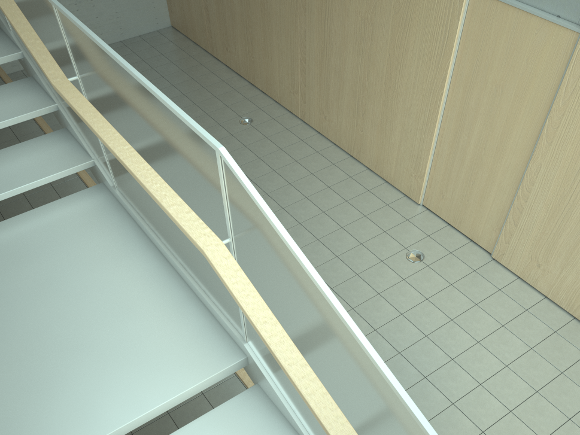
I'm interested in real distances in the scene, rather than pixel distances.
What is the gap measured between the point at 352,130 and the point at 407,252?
1.82 m

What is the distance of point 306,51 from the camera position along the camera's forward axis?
22.2ft

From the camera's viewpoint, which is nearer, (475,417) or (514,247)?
(475,417)

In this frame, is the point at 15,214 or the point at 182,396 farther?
the point at 15,214

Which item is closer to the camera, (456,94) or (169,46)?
(456,94)

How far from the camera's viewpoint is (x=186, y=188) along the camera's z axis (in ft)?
7.32

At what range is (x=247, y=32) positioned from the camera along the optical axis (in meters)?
7.75

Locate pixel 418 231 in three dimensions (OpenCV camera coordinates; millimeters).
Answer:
(1364, 149, 5584)

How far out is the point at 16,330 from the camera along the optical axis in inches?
101

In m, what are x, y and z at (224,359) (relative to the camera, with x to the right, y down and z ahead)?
(-0.32, 0.67, 2.40)

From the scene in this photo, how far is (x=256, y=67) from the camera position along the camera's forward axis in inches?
310

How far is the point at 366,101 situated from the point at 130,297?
4.11 metres

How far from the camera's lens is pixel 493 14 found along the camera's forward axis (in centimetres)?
457

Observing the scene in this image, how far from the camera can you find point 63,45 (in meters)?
2.96

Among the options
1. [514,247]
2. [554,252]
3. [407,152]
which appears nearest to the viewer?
[554,252]

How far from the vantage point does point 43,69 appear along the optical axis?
113 inches

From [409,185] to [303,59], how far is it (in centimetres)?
207

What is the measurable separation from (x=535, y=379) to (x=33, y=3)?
427 centimetres

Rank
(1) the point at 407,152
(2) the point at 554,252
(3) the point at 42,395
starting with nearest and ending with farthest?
(3) the point at 42,395
(2) the point at 554,252
(1) the point at 407,152

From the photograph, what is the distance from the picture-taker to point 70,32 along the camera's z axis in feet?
8.98

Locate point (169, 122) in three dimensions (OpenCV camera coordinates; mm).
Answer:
(-452, -334, 2088)

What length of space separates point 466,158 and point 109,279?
3.66 metres

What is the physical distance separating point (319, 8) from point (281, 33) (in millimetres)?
891
